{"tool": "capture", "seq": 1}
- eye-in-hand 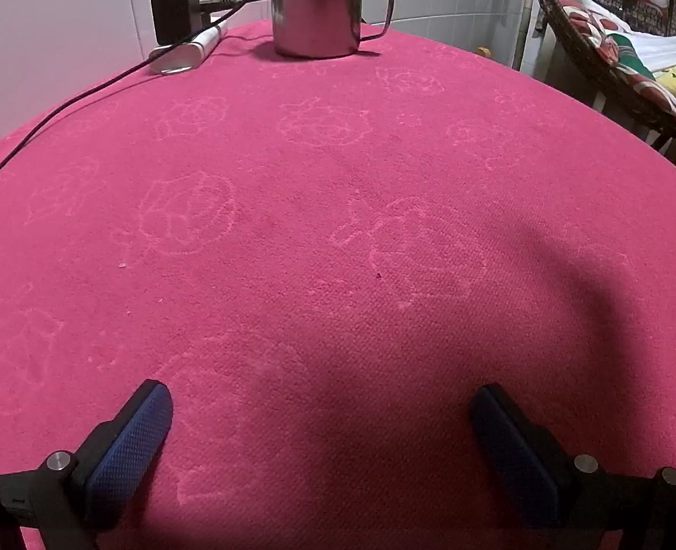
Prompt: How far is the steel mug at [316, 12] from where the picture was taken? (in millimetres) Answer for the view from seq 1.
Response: ~261 mm

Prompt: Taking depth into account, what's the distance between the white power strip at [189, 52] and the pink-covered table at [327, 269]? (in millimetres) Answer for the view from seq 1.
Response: ~286 mm

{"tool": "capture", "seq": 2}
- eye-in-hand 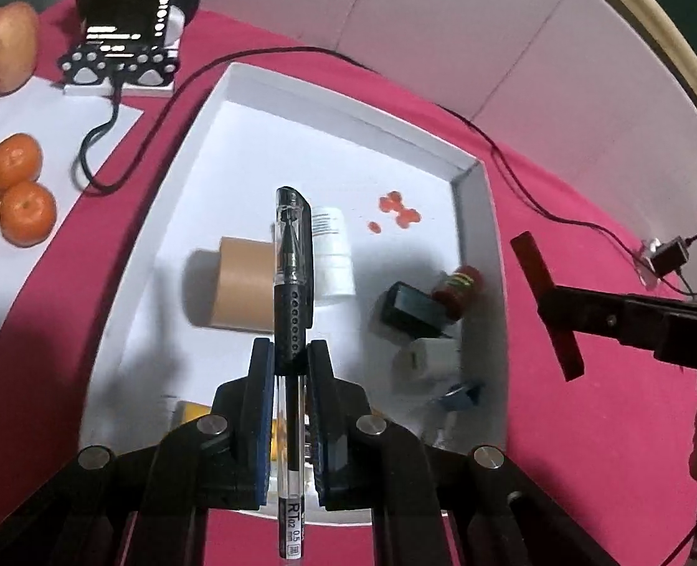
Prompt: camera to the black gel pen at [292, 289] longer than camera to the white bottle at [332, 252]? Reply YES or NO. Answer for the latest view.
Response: NO

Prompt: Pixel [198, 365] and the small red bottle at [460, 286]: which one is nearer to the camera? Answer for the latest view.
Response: Pixel [198, 365]

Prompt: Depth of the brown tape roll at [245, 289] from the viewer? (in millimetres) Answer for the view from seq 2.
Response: ~193 mm

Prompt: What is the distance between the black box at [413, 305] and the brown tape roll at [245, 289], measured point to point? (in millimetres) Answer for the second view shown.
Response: ~122 mm

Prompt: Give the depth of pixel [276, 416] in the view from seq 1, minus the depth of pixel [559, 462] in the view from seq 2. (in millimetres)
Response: -193 mm

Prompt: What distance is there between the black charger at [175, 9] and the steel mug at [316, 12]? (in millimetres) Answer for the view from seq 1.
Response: ~134 mm

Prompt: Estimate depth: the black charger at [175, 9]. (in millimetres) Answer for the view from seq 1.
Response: ~244 mm

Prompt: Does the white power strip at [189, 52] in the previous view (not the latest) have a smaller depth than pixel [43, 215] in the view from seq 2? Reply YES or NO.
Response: NO

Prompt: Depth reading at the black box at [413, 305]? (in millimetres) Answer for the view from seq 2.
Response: ~265 mm

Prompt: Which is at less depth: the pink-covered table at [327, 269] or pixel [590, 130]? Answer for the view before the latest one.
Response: The pink-covered table at [327, 269]

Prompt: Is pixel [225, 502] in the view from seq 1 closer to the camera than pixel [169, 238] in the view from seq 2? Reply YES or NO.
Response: YES

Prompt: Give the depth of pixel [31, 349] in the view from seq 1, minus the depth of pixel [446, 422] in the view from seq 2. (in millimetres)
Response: -160 mm

